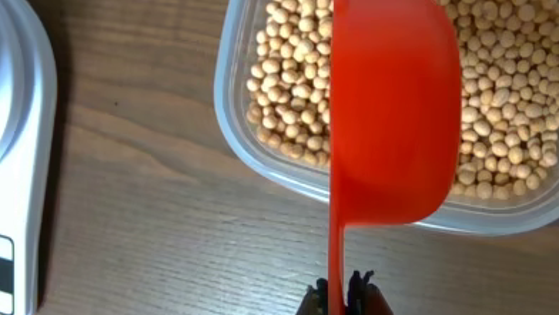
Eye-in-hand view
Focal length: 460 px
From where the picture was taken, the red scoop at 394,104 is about 9.0 cm away.
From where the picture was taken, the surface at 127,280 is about 30.8 cm away.
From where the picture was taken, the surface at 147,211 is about 30.1 cm away.
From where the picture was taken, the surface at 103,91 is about 30.6 cm away.
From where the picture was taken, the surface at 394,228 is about 25.5 cm away.
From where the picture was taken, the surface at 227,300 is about 28.8 cm away.
